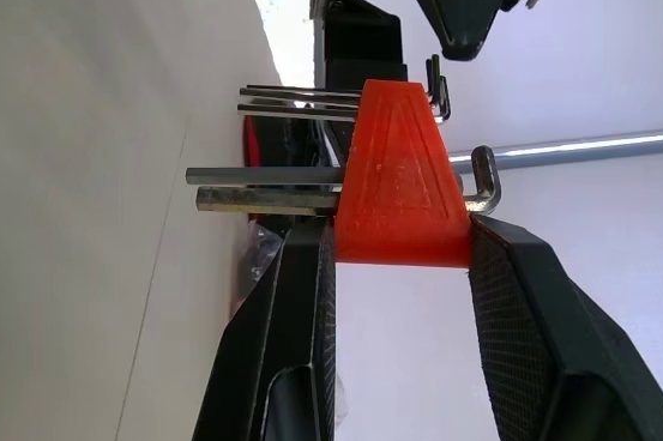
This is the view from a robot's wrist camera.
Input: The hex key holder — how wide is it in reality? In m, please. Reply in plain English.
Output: Width-wise, the hex key holder comes in at 0.024 metres.
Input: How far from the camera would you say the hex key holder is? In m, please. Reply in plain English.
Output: Seen from the camera, the hex key holder lies at a depth of 0.102 metres.
